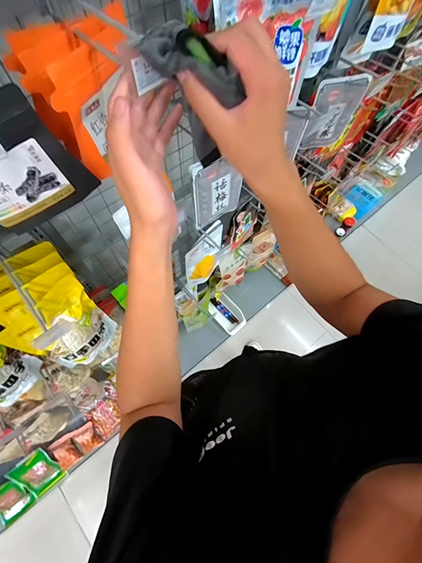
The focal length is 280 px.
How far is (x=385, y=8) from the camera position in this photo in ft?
1.812

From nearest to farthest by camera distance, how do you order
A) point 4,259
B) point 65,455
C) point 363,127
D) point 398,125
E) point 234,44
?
point 234,44 < point 4,259 < point 363,127 < point 65,455 < point 398,125

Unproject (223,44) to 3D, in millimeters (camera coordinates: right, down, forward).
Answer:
(11, -196, 228)

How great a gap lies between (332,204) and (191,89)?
5.627 feet

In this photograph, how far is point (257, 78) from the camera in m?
0.235

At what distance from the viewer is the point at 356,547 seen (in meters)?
0.145

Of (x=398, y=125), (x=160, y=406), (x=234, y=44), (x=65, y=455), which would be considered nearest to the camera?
(x=234, y=44)

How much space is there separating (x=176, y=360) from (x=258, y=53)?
333mm

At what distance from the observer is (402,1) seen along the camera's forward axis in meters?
0.548

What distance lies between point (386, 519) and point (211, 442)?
14.9 centimetres

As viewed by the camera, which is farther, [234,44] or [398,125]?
[398,125]

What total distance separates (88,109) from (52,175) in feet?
0.305

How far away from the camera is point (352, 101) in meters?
0.742

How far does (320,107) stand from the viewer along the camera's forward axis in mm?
735

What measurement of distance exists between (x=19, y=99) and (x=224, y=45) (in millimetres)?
205

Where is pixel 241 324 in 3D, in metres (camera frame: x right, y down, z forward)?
(0.171, 0.244, 1.565)

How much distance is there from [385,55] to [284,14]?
1032mm

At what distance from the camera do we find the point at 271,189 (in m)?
0.297

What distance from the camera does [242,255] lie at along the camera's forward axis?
1.061 m

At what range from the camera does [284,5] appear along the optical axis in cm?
39.4

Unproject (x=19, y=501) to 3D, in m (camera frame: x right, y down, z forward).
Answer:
(-0.819, 0.943, 1.179)

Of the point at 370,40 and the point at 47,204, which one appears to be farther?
the point at 370,40

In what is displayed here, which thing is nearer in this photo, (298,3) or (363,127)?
(298,3)
